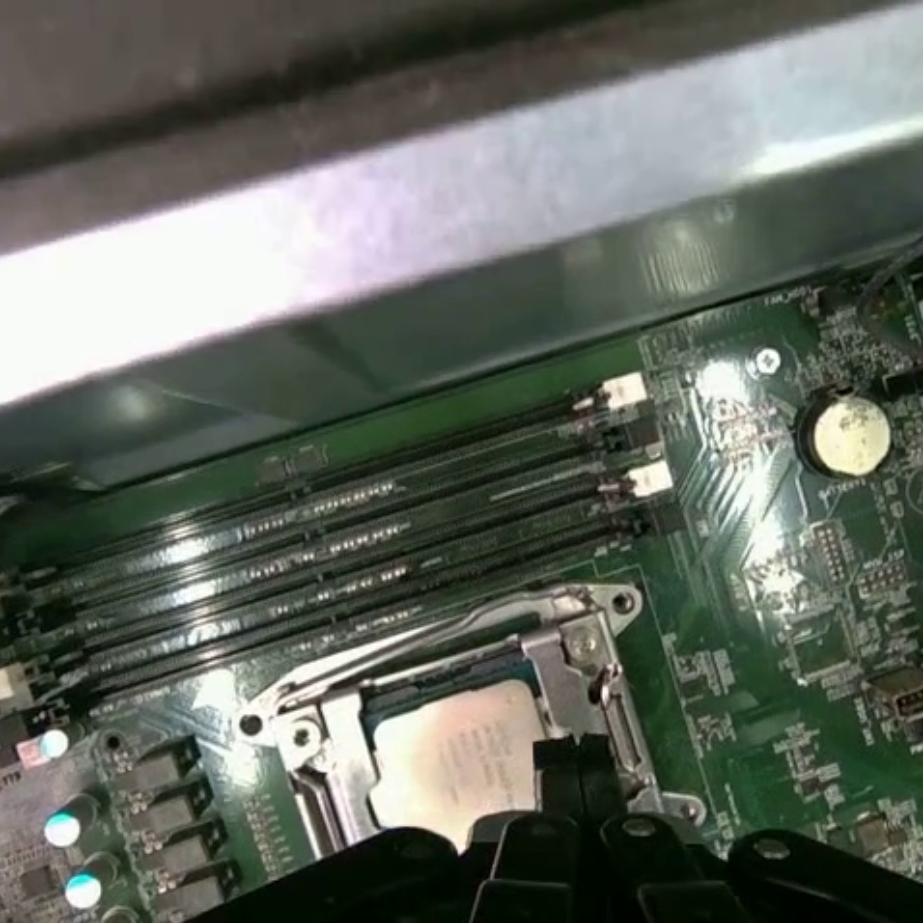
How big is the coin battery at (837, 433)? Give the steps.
Actual size ≈ 2.3 cm
Endpoints: (794, 433), (891, 433)
Size in the image = 891 - 794 = 97 px
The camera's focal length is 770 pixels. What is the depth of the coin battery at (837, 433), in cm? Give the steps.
Depth = focal length × actual size / size in the image = 770 × 2.3 / 97 = 18.3 cm
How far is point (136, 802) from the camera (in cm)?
18.0
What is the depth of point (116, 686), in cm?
17.9
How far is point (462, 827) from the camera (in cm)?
17.9
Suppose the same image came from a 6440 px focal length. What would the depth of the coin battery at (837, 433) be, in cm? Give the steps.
Depth = focal length × actual size / size in the image = 6440 × 2.3 / 97 = 152.7 cm
